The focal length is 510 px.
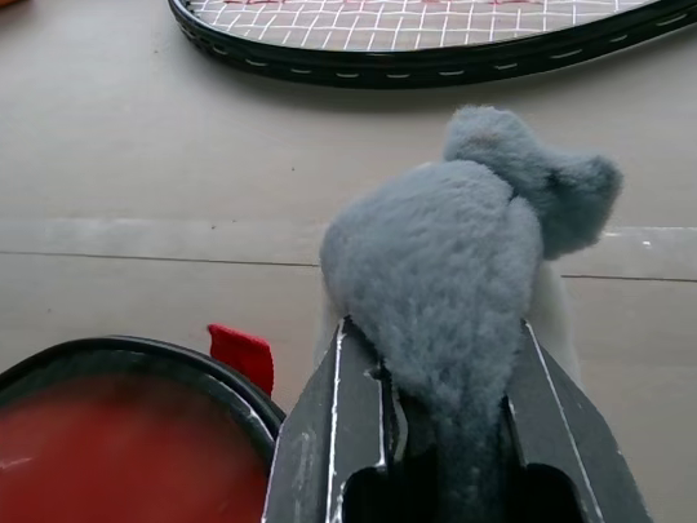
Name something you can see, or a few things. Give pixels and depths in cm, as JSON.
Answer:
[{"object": "fuzzy charm", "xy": [460, 251], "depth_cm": 7.4}]

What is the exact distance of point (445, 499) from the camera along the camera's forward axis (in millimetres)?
63

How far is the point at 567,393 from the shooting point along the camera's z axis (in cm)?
6.3

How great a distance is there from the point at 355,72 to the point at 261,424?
17.7cm

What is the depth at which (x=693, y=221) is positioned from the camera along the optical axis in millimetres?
173

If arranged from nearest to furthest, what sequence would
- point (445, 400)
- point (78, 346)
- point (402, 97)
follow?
point (445, 400)
point (78, 346)
point (402, 97)

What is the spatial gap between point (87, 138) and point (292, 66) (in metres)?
0.111

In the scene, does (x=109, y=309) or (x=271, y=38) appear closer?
(x=109, y=309)

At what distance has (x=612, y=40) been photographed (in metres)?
0.238

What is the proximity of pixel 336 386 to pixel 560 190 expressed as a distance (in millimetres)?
55

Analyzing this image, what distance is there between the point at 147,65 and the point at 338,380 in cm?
29.3

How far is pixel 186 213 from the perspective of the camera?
21.8 centimetres

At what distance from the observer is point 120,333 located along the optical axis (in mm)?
184

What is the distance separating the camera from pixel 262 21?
0.981 feet

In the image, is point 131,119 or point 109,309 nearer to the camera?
point 109,309

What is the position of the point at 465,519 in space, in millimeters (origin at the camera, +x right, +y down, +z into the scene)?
(15, 32, 62)

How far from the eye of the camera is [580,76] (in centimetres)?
23.3

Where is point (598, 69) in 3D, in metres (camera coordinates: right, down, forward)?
(0.118, -0.091, 0.235)
